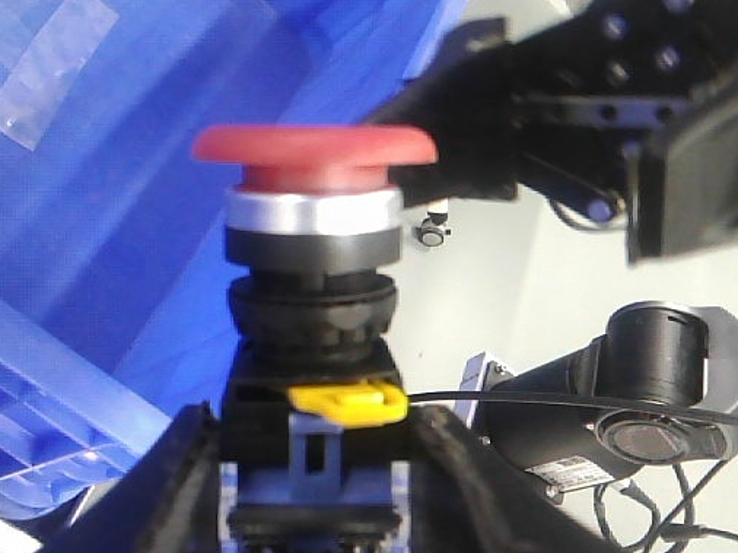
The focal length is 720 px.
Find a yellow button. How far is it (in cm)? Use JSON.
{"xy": [359, 404], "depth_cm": 11.3}
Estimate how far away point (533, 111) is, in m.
0.221
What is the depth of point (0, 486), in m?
0.300
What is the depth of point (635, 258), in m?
0.170
